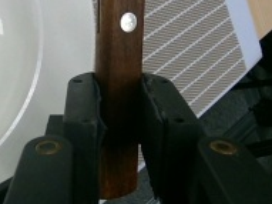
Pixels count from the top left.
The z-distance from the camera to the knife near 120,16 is 0.088 m.
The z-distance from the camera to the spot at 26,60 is 0.145 m.
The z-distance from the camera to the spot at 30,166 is 0.062 m.
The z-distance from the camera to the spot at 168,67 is 0.231 m.
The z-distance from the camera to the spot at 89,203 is 0.075 m.
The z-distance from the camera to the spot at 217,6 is 0.250 m.
